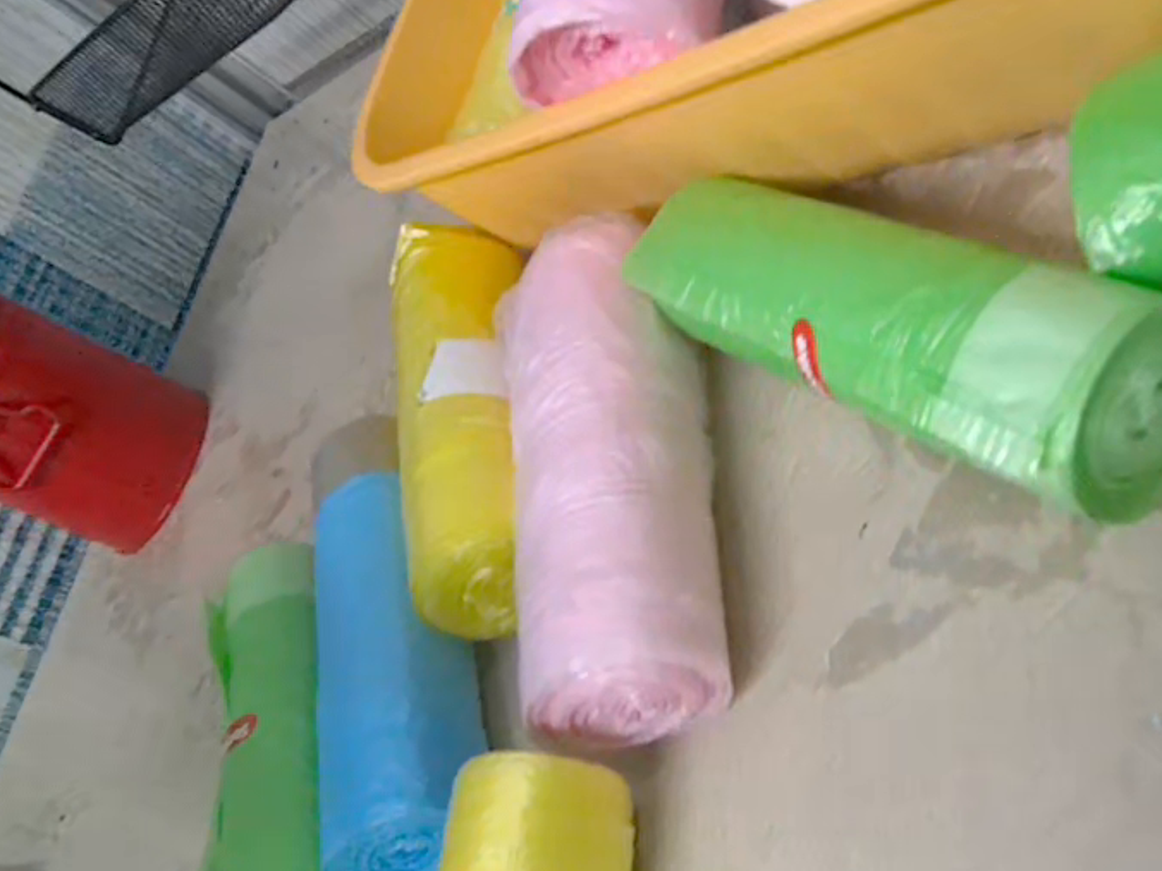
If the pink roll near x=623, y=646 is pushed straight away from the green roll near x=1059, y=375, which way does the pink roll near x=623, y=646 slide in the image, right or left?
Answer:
left
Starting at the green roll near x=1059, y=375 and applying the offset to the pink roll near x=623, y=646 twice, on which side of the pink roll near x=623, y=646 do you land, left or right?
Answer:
left
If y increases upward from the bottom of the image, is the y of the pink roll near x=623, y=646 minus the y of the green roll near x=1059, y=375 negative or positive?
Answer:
negative
